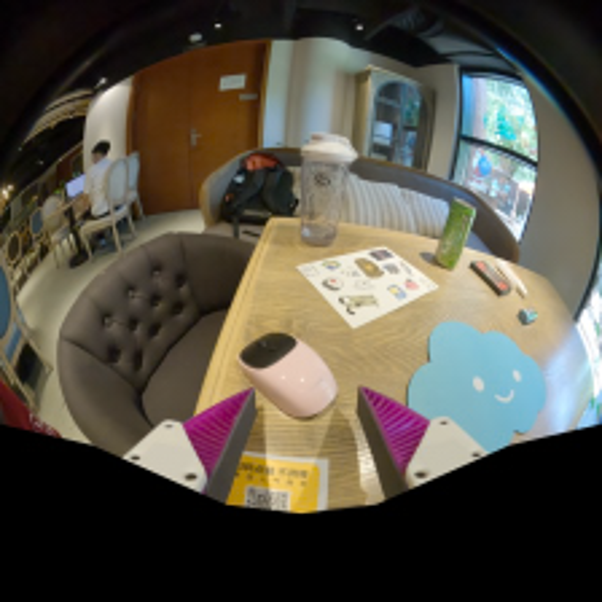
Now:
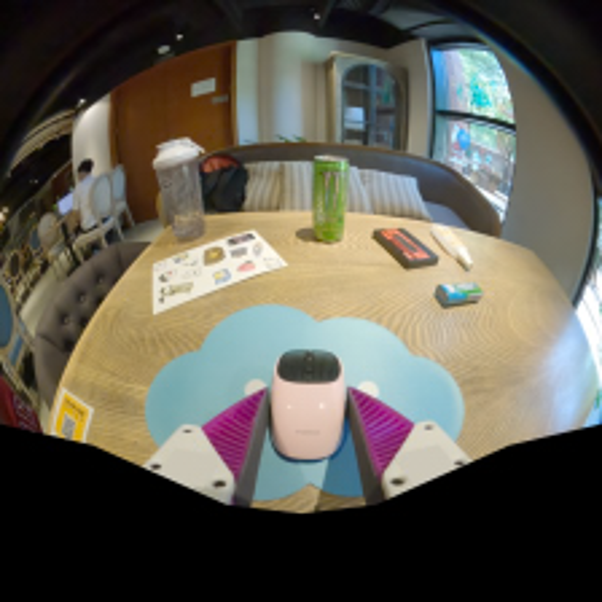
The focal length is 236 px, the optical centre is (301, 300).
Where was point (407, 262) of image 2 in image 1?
[498, 290]
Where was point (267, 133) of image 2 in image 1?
[293, 137]
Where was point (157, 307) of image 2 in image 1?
[351, 320]
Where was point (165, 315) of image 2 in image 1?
[367, 330]
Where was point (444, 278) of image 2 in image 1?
[518, 303]
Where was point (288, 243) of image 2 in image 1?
[423, 265]
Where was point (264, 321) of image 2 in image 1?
[456, 334]
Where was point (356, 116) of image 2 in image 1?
[384, 132]
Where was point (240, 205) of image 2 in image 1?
[294, 209]
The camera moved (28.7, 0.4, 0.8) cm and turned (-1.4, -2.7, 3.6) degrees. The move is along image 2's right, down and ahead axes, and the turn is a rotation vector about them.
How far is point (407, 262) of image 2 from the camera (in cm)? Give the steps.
Match in image 1: (498, 290)
Lens distortion: too large to triangulate
Depth by eye ≈ 34.9 cm
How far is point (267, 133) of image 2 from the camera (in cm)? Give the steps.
Match in image 1: (293, 137)
Lens distortion: too large to triangulate
Depth by eye ≈ 218.8 cm
